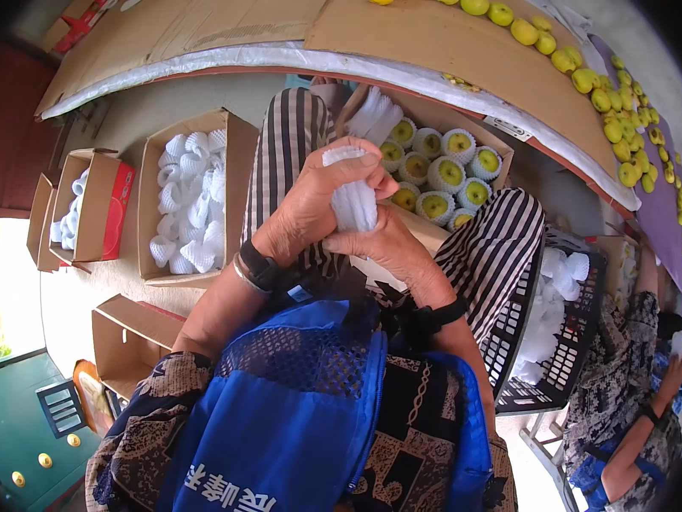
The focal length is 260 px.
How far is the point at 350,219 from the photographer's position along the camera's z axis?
0.951 ft

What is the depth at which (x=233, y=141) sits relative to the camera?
1.696 feet

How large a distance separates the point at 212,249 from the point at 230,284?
41.2cm

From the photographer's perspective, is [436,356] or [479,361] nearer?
[436,356]

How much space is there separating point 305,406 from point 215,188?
1.829ft

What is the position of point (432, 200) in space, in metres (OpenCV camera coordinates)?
(0.197, -0.121, 0.535)

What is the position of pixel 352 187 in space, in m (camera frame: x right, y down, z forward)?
(0.012, -0.071, 0.266)

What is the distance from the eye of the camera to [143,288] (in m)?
0.78

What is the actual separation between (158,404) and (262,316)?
0.20m

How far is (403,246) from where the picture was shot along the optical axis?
0.28 metres

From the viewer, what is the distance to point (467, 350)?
0.27 metres

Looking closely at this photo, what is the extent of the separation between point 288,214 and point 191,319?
182 mm

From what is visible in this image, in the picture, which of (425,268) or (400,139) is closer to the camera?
(425,268)

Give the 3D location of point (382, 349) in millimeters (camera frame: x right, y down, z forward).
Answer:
(33, 71, 190)

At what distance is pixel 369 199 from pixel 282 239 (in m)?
0.10

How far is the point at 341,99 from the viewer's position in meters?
0.64

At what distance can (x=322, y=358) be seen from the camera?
0.643 ft

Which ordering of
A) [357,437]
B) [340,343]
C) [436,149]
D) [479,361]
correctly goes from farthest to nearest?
1. [436,149]
2. [479,361]
3. [340,343]
4. [357,437]

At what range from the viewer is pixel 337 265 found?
1.396 ft

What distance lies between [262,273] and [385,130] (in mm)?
451

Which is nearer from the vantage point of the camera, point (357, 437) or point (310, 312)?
point (357, 437)

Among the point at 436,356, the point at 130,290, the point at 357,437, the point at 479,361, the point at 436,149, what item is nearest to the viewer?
the point at 357,437

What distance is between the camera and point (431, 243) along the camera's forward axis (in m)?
0.53
